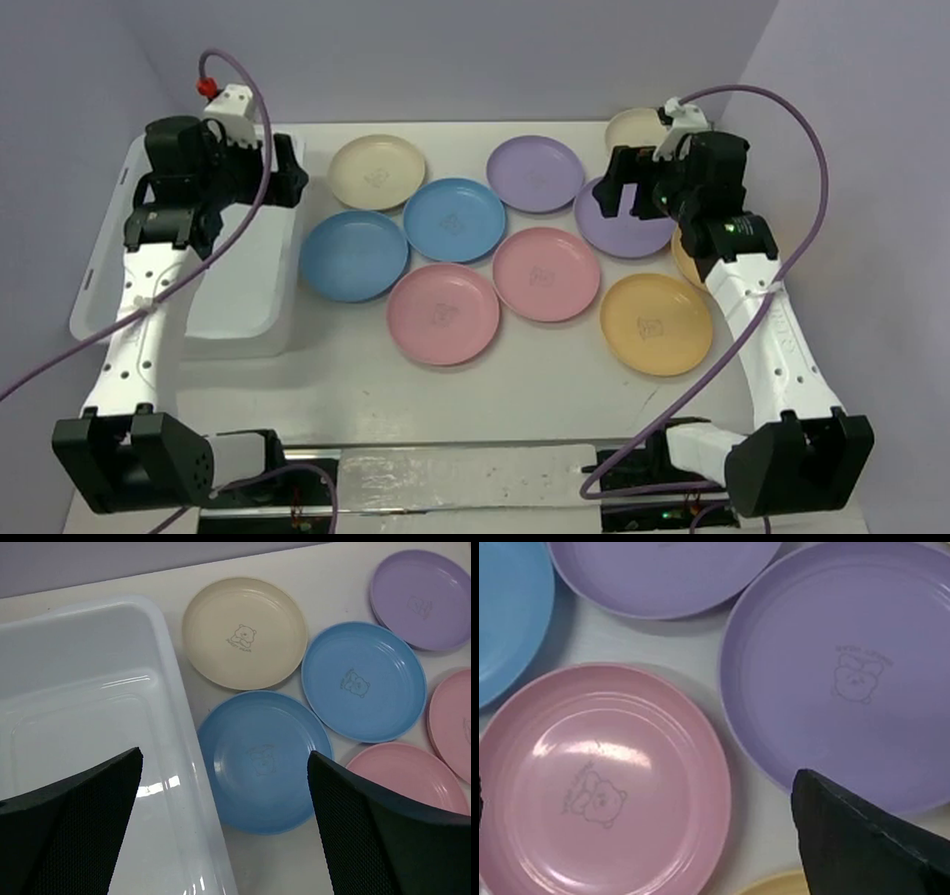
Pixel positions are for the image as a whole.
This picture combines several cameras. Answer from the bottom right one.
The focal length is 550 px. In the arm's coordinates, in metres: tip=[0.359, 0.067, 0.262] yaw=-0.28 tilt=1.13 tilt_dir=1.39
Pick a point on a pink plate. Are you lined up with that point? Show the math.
Pink plate: pixel (601, 799)
Spot straight below the gripper: (722, 820)
Error right in the picture: about -0.090 m
Error up in the picture: about 0.017 m
Picture right, in the arm's axes = (cos(yaw), sin(yaw)) = (cos(-0.28), sin(-0.28)) = (0.961, -0.276)
Picture up, in the arm's axes = (-sin(yaw), cos(yaw)) = (0.276, 0.961)
Move = error right * picture right + error up * picture up = -0.090 * (0.961, -0.276) + 0.017 * (0.276, 0.961) = (-0.082, 0.041) m
New position = tip + move = (0.359, 0.067) + (-0.082, 0.041) = (0.277, 0.108) m
Length of the move = sqrt((-0.082)^2 + 0.041^2) = 0.092 m
Lined up (within 0.02 m)? 0.092 >= 0.02, so no
